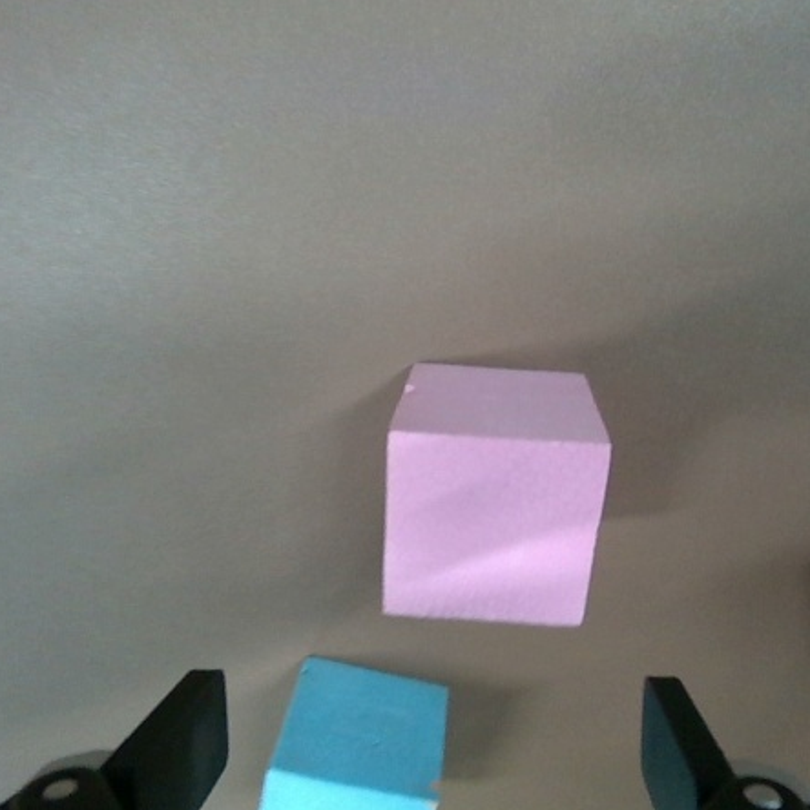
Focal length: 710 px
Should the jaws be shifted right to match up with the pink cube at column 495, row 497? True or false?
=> true
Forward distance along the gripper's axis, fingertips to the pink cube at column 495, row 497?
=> 1.4in
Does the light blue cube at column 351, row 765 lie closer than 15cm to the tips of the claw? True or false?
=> true
